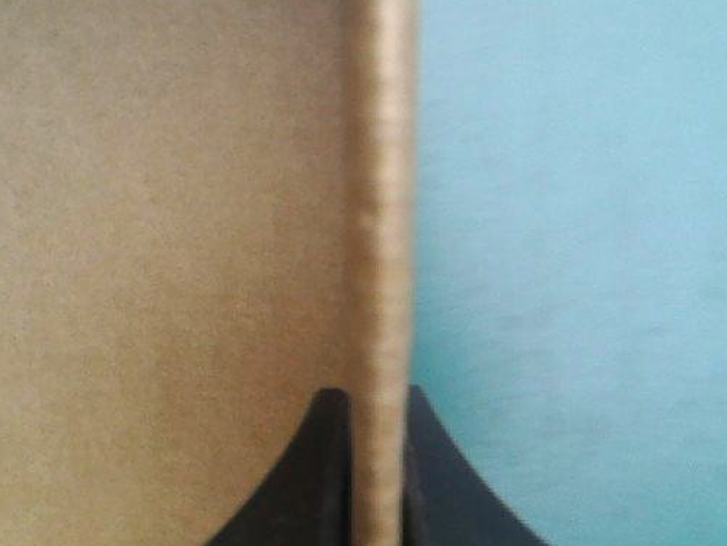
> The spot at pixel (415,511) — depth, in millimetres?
82 mm
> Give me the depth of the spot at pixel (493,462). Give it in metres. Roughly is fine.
0.19 m
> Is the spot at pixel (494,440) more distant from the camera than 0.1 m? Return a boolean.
true
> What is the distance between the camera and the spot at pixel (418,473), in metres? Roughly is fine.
0.09 m
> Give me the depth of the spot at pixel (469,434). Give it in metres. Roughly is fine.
0.19 m
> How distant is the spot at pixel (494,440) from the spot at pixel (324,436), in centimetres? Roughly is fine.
10 cm
